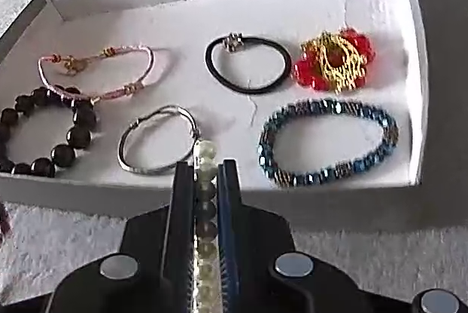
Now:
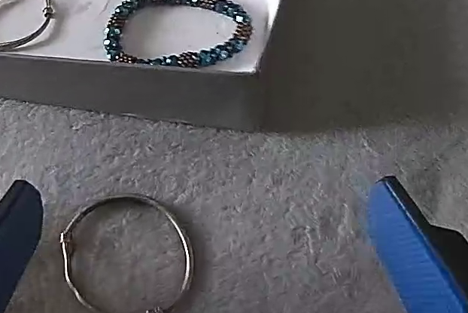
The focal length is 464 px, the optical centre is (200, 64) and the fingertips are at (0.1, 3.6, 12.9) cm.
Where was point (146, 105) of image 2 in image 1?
[310, 220]
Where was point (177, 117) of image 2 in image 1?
[340, 226]
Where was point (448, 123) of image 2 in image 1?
out of view
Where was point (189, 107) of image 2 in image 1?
[352, 217]
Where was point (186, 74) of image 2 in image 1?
[349, 191]
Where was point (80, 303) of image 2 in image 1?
out of view
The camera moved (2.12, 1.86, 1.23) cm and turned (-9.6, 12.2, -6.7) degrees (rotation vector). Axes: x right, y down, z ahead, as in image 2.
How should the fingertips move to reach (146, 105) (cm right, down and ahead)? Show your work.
Same point in image 1: (310, 220)
Lens distortion: too large to triangulate
Depth by eye ≈ 17.5 cm
Right of the camera = (x - centre x) * depth / focal length = (146 - 200) * 17.5 / 464 = -2.0 cm
Down from the camera = (y - centre y) * depth / focal length = (105 - 64) * 17.5 / 464 = 1.5 cm
Offset = (right, down, depth) - fingertips = (-2.0, 1.5, 17.5) - (0.1, 3.6, 12.9) = (-2.1, -2.1, 4.6) cm
Would the fingertips close on that exact spot? no
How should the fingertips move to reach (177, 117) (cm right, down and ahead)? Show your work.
Same point in image 1: (340, 226)
Lens distortion: too large to triangulate
Depth by eye ≈ 17.7 cm
Right of the camera = (x - centre x) * depth / focal length = (177 - 200) * 17.7 / 464 = -0.9 cm
Down from the camera = (y - centre y) * depth / focal length = (117 - 64) * 17.7 / 464 = 2.0 cm
Offset = (right, down, depth) - fingertips = (-0.9, 2.0, 17.7) - (0.1, 3.6, 12.9) = (-1.0, -1.6, 4.8) cm
Would the fingertips close on that exact spot? no
